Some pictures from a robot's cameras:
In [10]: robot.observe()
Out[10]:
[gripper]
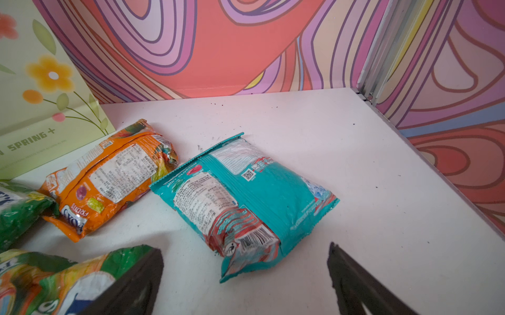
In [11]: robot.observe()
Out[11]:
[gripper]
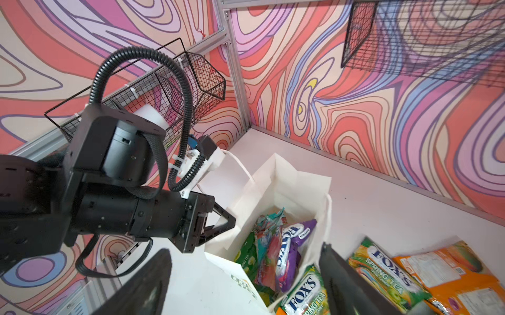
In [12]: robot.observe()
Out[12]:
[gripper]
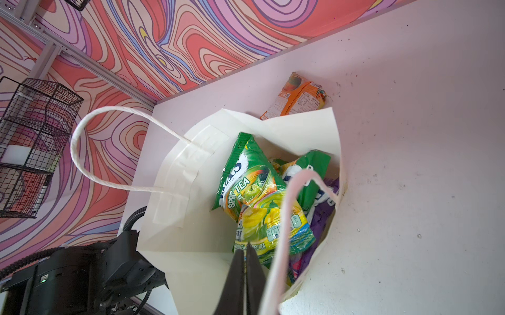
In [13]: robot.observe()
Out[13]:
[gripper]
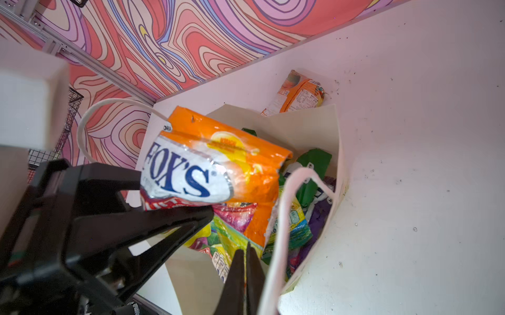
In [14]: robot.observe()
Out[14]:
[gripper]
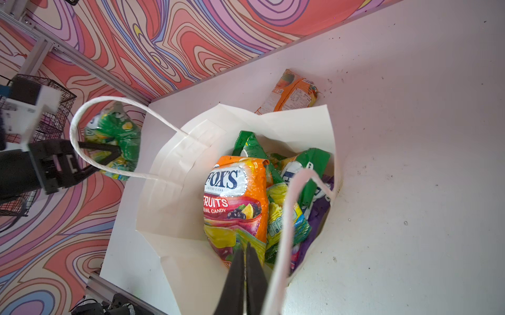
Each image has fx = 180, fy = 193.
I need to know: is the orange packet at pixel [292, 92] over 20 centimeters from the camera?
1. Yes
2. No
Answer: 1. Yes
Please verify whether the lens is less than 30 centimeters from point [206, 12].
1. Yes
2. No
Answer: 2. No
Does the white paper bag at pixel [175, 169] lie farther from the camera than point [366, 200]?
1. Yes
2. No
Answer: 2. No
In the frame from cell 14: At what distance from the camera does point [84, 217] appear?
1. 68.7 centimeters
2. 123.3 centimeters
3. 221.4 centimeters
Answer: 1. 68.7 centimeters
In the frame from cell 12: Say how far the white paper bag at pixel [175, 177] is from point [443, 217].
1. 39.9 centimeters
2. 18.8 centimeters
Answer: 1. 39.9 centimeters
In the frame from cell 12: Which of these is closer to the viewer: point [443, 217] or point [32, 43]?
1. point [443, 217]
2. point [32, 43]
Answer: 1. point [443, 217]
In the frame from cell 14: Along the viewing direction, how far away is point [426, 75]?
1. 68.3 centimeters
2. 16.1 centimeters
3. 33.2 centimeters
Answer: 3. 33.2 centimeters
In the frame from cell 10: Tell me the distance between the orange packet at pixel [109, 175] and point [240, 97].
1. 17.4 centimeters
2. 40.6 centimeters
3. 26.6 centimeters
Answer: 3. 26.6 centimeters
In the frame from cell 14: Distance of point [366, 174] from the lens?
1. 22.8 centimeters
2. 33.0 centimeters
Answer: 2. 33.0 centimeters
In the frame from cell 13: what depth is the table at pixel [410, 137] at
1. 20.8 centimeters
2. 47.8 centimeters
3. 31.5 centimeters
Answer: 3. 31.5 centimeters
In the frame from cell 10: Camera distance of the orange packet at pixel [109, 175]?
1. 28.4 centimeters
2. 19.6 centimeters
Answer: 2. 19.6 centimeters
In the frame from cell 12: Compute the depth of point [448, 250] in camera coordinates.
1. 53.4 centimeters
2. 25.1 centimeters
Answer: 2. 25.1 centimeters
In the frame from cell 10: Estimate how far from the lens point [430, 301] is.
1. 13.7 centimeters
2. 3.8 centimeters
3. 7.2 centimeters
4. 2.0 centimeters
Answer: 1. 13.7 centimeters
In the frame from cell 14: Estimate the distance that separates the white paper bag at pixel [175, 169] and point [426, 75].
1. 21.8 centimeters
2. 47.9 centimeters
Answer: 2. 47.9 centimeters
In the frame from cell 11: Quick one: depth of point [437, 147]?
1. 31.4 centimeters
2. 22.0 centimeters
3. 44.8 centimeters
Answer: 3. 44.8 centimeters
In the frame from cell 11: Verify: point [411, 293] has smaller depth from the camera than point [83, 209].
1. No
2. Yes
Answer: 1. No
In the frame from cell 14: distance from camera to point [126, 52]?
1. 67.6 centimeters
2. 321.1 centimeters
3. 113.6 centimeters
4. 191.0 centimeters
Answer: 1. 67.6 centimeters
